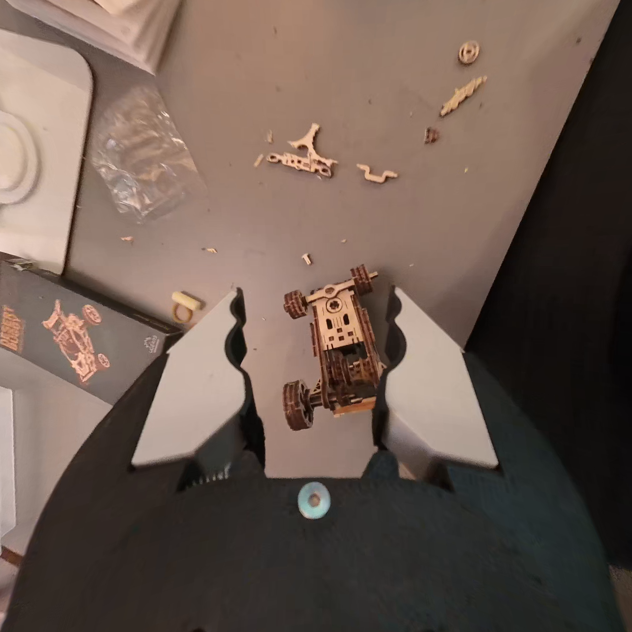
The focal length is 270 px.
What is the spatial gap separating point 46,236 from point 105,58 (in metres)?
0.177

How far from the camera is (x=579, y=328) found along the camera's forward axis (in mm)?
197

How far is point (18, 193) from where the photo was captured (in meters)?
0.264

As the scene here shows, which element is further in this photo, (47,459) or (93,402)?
(47,459)

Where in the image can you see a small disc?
[469,52]

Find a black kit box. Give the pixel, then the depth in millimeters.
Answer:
[68,331], 253 millimeters

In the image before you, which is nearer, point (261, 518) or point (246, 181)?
point (261, 518)

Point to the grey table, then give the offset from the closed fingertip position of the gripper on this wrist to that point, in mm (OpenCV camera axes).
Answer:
[341,222], offset (21, -63, 70)

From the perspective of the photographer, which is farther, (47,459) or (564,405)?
(47,459)

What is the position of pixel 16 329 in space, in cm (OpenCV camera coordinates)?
(-29.7, 1.3, 26.3)

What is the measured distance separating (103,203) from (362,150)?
25.0 cm

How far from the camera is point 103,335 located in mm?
247

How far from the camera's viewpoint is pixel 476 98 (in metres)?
0.194

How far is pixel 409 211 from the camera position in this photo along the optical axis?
0.211m

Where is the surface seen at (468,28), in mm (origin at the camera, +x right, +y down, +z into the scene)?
(109, -205, 189)

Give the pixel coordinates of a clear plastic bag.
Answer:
(143,160)

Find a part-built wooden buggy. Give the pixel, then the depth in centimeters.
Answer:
[336, 345], 19.3 centimeters

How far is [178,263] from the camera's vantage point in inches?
9.94

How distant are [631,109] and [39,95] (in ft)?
1.595

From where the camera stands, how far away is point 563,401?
204 mm

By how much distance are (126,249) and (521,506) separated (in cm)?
32.4

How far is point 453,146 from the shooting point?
0.656 ft

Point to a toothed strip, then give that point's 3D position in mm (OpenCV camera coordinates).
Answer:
(463, 96), at (107, -158, 191)
